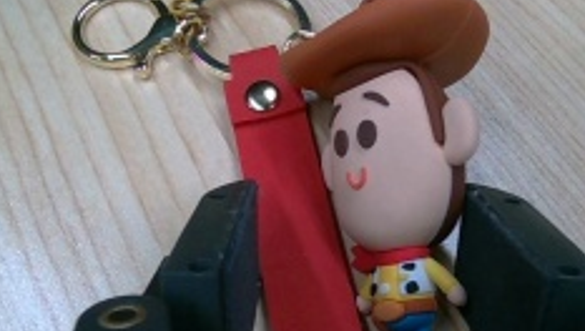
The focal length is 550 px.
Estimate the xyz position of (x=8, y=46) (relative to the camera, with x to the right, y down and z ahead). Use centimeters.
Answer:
(-6.8, -2.8, 13.6)

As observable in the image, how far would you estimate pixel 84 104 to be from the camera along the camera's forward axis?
12.8cm

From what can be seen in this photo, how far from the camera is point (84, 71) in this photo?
132mm

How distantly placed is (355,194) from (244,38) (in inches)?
2.29

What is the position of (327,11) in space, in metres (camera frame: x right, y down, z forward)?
(0.009, -0.038, 0.139)

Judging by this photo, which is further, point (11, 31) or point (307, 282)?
point (11, 31)

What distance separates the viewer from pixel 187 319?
67 millimetres

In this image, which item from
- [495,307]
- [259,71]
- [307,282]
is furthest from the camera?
[259,71]

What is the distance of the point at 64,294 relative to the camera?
0.11 m

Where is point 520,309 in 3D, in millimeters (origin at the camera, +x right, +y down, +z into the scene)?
(30, 19, 68)

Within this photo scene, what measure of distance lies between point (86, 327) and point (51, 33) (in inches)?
3.87

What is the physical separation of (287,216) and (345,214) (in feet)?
0.04

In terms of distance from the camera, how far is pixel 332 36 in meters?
0.09

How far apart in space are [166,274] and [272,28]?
8.5 cm

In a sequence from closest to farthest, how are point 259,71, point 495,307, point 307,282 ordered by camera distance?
point 495,307
point 307,282
point 259,71

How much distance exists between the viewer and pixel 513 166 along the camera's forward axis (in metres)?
0.12

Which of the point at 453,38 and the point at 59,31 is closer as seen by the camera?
the point at 453,38

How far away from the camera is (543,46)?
0.13 metres

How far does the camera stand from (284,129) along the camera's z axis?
0.12m

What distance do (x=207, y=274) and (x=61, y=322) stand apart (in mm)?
54

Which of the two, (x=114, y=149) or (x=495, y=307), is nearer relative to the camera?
(x=495, y=307)

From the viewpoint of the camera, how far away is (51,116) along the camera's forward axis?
0.13 meters
